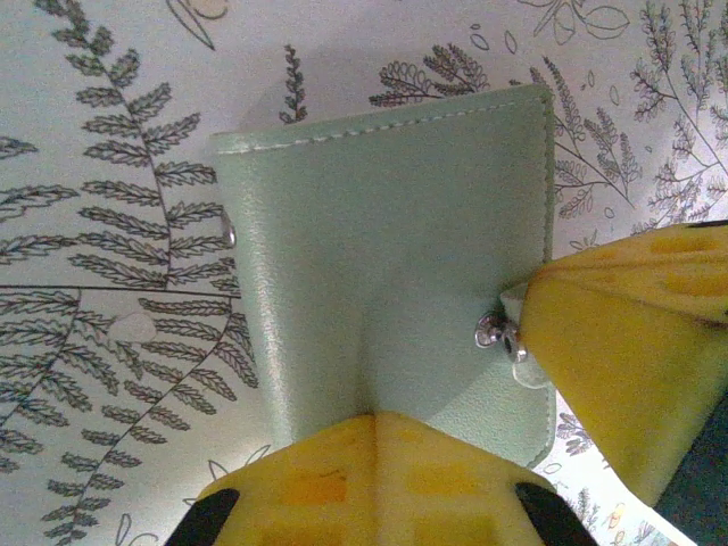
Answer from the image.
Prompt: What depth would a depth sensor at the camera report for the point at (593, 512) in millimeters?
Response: 197

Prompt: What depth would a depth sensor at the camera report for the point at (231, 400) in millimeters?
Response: 92

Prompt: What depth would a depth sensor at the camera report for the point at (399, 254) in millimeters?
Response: 87

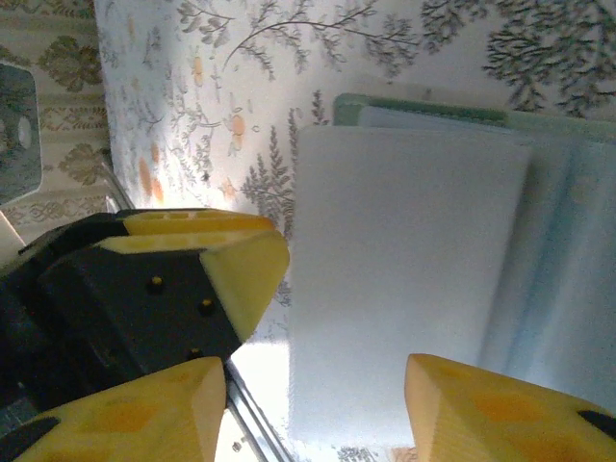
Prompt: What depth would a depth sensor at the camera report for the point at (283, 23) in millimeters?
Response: 160

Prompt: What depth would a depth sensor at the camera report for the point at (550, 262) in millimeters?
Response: 93

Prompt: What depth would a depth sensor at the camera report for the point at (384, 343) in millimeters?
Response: 112

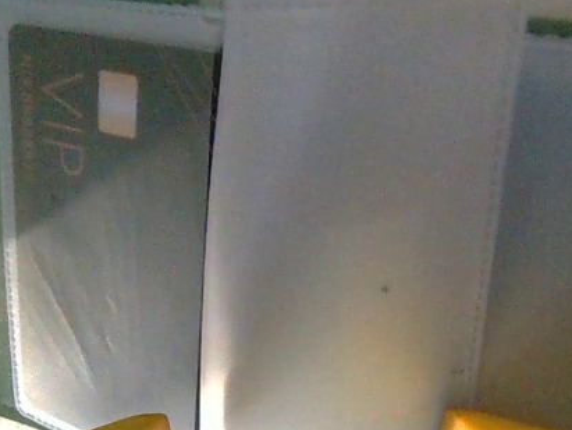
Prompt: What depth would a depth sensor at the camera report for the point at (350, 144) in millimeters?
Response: 84

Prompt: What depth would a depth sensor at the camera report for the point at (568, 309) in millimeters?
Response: 84

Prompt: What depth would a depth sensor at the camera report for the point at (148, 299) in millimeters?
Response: 106

